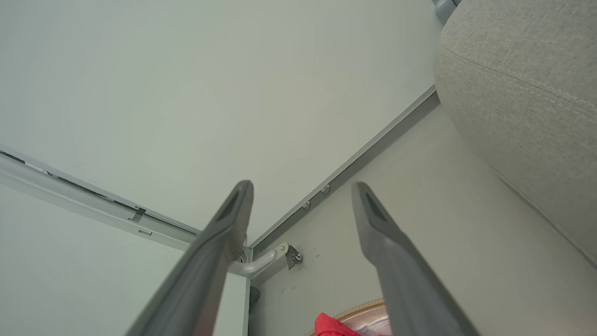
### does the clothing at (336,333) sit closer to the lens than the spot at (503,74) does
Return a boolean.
false

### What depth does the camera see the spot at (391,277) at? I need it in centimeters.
roughly 7.1 centimeters

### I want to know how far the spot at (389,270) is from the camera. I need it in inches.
roughly 2.9 inches

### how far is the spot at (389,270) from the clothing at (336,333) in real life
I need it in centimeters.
roughly 41.8 centimeters

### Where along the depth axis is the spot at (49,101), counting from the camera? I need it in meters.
roughly 0.550 meters

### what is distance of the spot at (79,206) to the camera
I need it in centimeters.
roughly 63.2 centimeters

